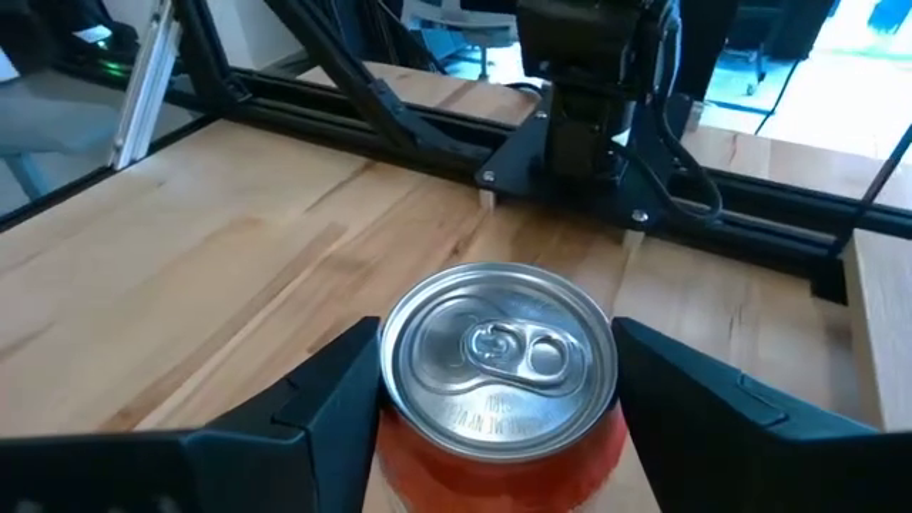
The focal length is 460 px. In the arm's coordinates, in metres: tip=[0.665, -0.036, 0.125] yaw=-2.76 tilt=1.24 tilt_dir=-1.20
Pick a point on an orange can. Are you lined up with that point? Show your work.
Orange can: pixel (498, 378)
Where the gripper would land, going straight down: (508, 336)
Error right in the picture ≈ -0.004 m
Error up in the picture ≈ -0.016 m
Picture right, in the arm's axes = (cos(yaw), sin(yaw)) = (cos(-2.76), sin(-2.76)) = (-0.928, -0.372)
Picture up, in the arm's axes = (-sin(yaw), cos(yaw)) = (0.372, -0.928)
Move = error right * picture right + error up * picture up = -0.004 * (-0.928, -0.372) + (-0.016) * (0.372, -0.928) = (-0.002, 0.016) m
Goal = tip + move = (0.665, -0.036) + (-0.002, 0.016) = (0.663, -0.020) m
Length of the move = sqrt((-0.002)^2 + 0.016^2) = 0.016 m
Lined up (within 0.02 m)? 0.016 < 0.02, so yes
